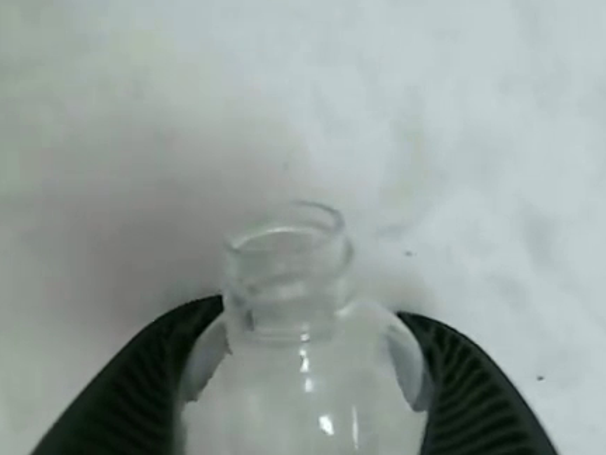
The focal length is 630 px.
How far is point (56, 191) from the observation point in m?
0.13

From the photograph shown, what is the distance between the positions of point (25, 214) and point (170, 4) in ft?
0.17

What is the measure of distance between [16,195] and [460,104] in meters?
0.09

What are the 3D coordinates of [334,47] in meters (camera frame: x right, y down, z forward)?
(0.006, -0.033, 0.119)

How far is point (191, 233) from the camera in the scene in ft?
0.44

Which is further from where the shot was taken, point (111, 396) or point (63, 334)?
point (63, 334)

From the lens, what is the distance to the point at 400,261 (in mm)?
136

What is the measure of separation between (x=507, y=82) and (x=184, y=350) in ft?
0.26

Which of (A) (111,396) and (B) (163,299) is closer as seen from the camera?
(A) (111,396)

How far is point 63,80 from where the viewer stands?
122mm

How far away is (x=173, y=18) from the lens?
0.385ft

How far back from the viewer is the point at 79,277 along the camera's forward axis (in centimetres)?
13.8

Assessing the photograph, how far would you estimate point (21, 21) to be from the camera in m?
0.12

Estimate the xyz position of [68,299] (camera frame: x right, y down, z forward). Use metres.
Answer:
(-0.052, 0.016, 0.140)

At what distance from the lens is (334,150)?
5.00 inches

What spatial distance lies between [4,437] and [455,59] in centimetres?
13.7

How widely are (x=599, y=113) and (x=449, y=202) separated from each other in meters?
0.03

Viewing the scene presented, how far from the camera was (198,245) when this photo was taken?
5.30 inches

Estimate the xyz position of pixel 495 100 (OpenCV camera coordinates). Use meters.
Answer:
(0.037, -0.025, 0.123)

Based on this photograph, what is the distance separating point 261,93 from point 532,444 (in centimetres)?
7.8
